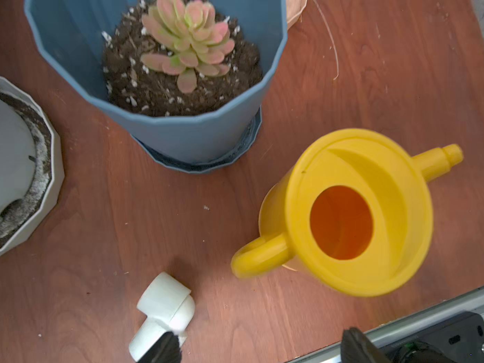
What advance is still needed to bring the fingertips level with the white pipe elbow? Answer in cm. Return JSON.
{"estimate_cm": 7.7}

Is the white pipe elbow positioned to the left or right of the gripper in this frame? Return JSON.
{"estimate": "left"}

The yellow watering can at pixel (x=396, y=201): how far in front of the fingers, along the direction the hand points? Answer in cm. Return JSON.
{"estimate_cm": 6.6}

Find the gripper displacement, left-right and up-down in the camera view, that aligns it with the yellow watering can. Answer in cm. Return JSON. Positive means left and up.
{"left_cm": -7.8, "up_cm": 2.6}

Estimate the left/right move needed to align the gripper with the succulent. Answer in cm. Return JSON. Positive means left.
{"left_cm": 5.7}

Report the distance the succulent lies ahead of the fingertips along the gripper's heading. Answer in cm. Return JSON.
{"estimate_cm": 13.2}

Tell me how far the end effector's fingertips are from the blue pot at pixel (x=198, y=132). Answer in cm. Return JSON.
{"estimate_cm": 11.1}

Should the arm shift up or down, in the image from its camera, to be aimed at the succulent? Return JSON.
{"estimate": "up"}

